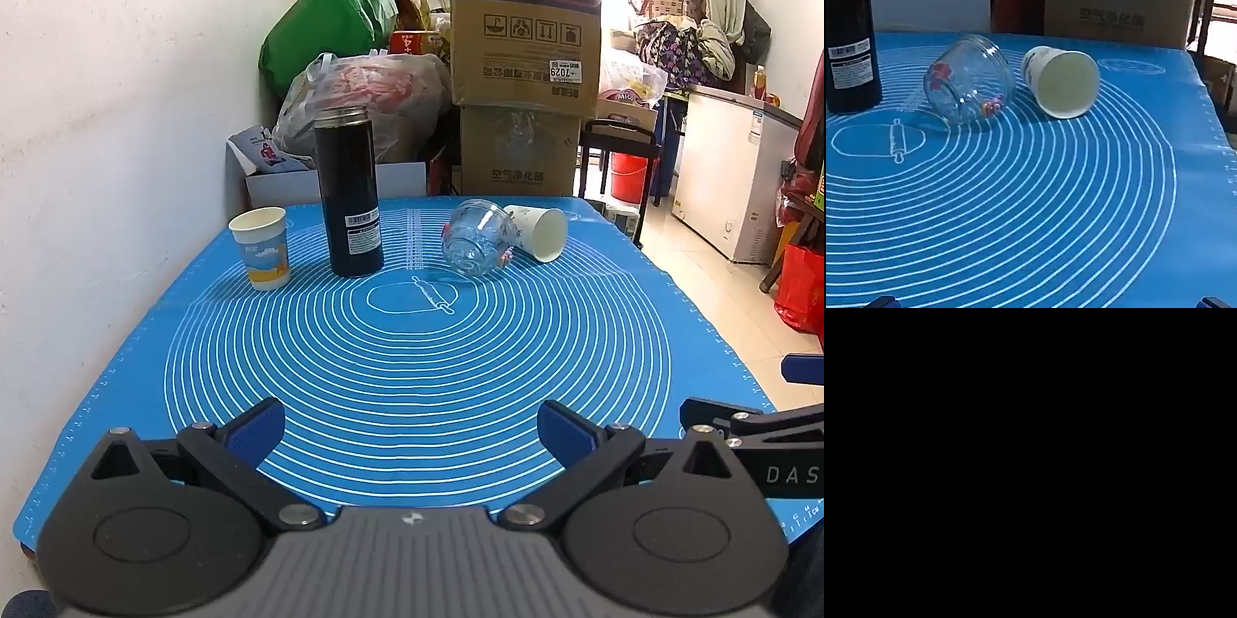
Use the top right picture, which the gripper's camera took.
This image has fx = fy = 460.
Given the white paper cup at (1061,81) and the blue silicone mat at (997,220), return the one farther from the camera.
The white paper cup
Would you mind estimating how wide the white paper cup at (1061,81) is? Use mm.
Roughly 78 mm
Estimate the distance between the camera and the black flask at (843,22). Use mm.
Roughly 407 mm
